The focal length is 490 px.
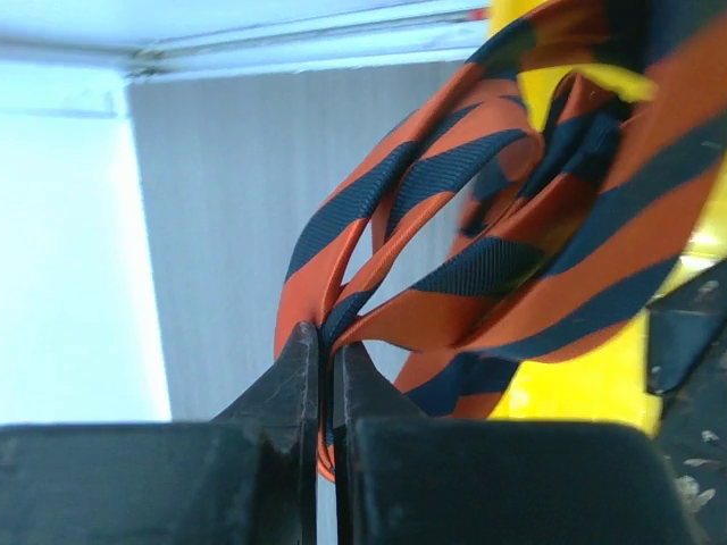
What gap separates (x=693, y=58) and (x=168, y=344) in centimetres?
65.0

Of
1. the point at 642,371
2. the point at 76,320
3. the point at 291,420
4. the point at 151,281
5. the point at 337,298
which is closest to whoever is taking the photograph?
the point at 291,420

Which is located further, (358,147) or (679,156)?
(358,147)

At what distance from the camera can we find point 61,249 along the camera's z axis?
1.849 ft

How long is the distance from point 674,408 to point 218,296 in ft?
1.44

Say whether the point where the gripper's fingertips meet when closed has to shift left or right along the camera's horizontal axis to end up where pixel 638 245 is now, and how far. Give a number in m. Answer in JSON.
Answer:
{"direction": "right", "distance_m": 0.080}

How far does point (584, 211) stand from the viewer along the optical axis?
13.1 cm

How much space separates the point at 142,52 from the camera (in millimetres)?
528

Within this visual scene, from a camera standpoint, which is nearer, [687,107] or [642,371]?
[687,107]

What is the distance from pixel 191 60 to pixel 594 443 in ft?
1.75

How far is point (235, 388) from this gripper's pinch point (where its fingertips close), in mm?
471

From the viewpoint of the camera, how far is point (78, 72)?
54.4 cm

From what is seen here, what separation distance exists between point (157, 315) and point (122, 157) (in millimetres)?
209

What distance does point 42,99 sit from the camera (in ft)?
1.70

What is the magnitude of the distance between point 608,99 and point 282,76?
339 millimetres

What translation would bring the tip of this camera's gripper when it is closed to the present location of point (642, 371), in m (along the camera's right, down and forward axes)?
(0.180, 0.041, 0.157)

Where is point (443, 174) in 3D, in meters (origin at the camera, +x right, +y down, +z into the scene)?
(0.019, -0.023, 0.117)

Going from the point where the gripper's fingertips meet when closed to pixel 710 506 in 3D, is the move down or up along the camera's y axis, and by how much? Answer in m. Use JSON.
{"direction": "down", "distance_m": 0.114}

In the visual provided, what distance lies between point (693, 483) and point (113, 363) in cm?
63.6

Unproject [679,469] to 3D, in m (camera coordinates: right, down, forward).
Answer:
(0.186, 0.116, 0.294)

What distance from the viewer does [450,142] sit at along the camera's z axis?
0.393ft

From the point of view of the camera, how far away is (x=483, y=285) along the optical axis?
0.13m

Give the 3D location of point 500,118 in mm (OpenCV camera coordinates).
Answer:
(33, -37, 119)

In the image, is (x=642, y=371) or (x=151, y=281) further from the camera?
(x=151, y=281)

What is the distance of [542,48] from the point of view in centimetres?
13.0

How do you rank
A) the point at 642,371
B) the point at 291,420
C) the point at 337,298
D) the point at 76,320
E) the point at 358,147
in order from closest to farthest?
the point at 291,420 < the point at 337,298 < the point at 642,371 < the point at 358,147 < the point at 76,320

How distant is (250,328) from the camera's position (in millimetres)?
535
